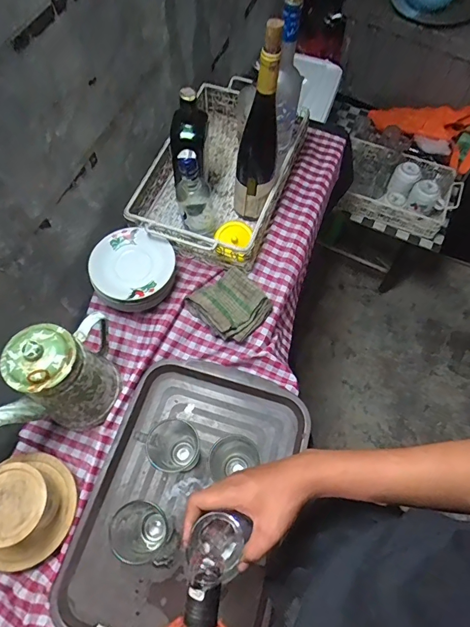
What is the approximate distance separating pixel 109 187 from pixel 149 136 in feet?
0.49

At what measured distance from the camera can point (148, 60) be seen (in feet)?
2.29

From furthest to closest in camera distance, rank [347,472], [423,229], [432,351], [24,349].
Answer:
1. [432,351]
2. [423,229]
3. [24,349]
4. [347,472]

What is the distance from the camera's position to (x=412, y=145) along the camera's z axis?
1.28 meters

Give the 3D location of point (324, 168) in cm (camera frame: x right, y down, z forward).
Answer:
(19.8, -32.2, 87.8)

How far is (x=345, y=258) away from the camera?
63.81 inches

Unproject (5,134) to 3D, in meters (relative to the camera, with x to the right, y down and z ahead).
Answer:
(-0.272, -0.212, 0.470)

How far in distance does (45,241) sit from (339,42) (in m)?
1.21

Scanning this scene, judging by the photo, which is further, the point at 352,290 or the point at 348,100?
the point at 352,290

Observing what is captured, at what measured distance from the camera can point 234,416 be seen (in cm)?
68.7

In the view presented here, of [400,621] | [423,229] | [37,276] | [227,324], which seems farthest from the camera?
[423,229]

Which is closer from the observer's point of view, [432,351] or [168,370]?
[168,370]

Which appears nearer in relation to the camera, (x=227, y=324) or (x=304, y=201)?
(x=227, y=324)

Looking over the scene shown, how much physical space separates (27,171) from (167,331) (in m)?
0.33

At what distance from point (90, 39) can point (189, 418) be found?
0.59 metres

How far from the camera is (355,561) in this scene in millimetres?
363

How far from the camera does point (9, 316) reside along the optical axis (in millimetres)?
580

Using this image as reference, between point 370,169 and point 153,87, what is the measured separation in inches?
29.37

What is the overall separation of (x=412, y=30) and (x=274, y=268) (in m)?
0.91

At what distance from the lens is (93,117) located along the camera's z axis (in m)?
0.61

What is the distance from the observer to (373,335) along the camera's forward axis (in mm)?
1573

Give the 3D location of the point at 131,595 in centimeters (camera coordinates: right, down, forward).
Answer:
(-14.9, 40.8, 57.2)

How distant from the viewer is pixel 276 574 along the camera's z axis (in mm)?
497
